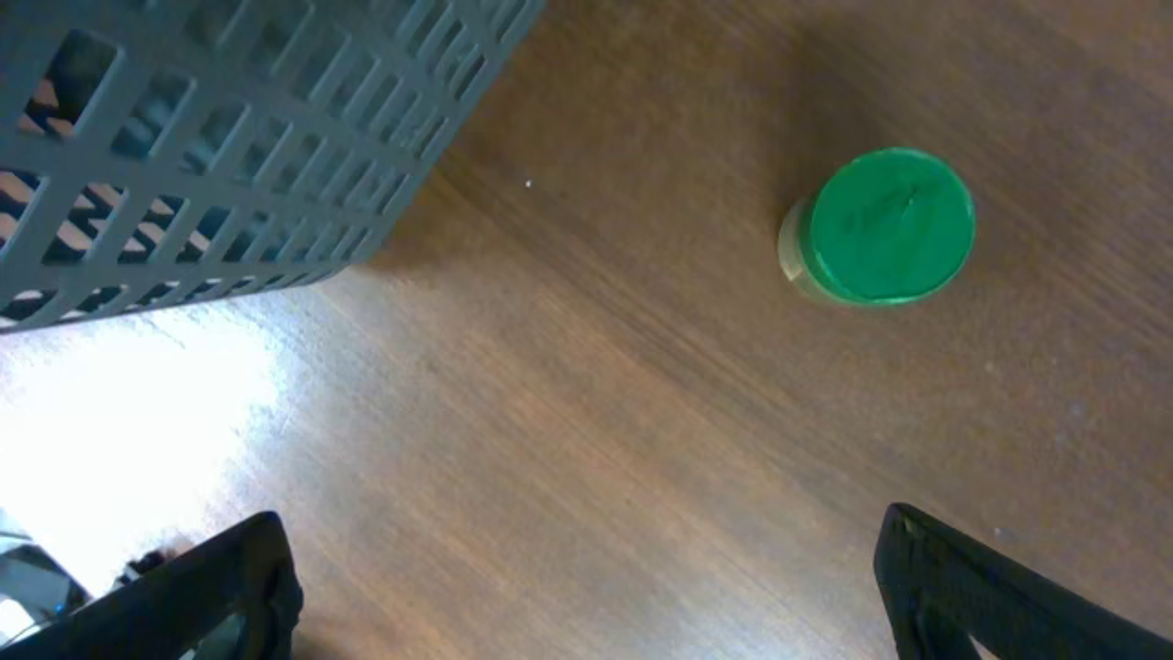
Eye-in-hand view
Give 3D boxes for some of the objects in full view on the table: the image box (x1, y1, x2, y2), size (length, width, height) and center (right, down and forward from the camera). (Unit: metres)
jar with green lid: [777, 148, 975, 306], [0.069, 0.064, 0.087], [0.134, -0.045, 0.293] m

